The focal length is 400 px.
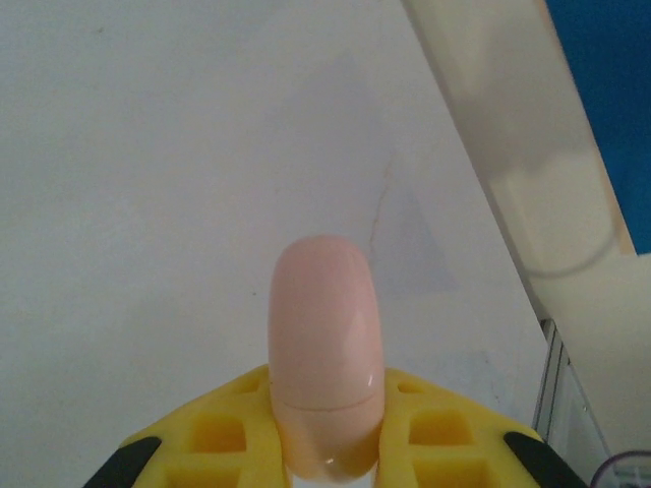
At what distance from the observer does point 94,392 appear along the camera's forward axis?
149 millimetres

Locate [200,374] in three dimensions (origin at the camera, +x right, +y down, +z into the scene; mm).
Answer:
(-57, 60, 182)

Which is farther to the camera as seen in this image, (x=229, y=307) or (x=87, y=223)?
(x=229, y=307)

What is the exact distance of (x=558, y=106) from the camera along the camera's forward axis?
0.483 metres

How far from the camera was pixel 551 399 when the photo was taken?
50.7 cm

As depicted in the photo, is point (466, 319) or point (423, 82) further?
point (423, 82)

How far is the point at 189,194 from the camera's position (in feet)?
0.660

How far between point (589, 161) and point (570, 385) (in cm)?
32.0

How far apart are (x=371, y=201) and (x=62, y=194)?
0.707 feet

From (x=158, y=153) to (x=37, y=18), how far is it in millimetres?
70

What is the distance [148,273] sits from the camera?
176mm

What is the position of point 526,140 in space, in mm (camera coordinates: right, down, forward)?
(261, -134, 517)

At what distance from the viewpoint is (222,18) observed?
0.818ft

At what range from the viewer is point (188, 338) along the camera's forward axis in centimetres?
18.2

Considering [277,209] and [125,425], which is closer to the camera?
[125,425]

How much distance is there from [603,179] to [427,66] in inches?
10.22

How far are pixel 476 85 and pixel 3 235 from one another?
531mm

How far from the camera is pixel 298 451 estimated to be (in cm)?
6.5

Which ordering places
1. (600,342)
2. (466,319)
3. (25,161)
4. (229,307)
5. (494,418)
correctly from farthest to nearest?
1. (600,342)
2. (466,319)
3. (229,307)
4. (25,161)
5. (494,418)

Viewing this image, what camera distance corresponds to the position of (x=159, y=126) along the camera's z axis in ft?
0.651

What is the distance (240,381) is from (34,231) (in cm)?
12.0

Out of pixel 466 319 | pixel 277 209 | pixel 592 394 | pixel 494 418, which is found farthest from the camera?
pixel 592 394

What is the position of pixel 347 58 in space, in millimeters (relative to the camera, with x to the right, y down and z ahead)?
(19, -163, 351)
